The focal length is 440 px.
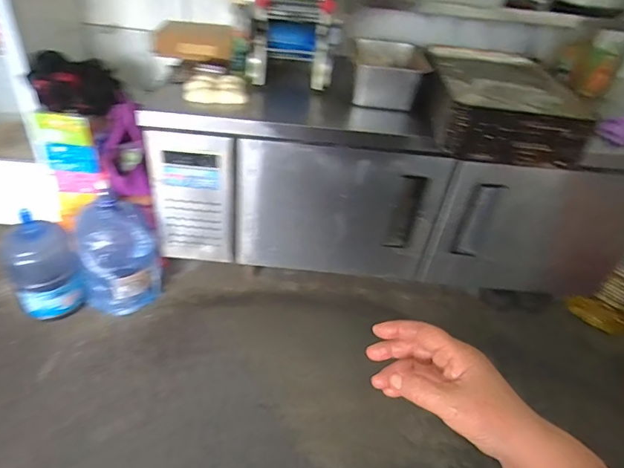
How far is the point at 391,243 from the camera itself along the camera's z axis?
5.711 ft

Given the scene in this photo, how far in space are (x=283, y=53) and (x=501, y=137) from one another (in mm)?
817

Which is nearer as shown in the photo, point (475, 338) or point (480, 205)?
point (480, 205)

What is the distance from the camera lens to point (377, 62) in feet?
4.75

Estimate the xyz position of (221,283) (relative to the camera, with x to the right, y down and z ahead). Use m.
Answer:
(-0.409, 0.222, 1.936)

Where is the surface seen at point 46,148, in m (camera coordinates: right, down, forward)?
(-1.002, -0.324, 1.578)

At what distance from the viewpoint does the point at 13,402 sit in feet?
4.46

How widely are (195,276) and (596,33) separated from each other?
1.86 metres

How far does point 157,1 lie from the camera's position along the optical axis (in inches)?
72.45

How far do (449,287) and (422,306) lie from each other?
15.2 centimetres

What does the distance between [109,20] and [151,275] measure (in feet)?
3.78

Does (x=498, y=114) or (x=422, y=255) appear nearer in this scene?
(x=498, y=114)

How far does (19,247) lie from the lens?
1.42 m

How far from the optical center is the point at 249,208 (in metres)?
1.65

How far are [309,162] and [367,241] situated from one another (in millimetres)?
423

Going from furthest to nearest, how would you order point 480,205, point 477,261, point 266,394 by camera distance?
point 477,261 → point 480,205 → point 266,394

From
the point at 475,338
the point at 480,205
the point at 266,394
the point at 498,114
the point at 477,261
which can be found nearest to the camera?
the point at 498,114

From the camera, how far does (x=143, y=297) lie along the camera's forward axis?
1723mm

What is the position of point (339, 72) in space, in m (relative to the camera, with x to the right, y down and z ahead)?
(0.095, -0.560, 1.522)

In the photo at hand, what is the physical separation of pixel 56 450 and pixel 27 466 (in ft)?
0.26

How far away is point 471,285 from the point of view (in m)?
1.94

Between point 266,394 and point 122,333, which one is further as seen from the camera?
point 122,333

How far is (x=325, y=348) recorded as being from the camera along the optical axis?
1.55 metres
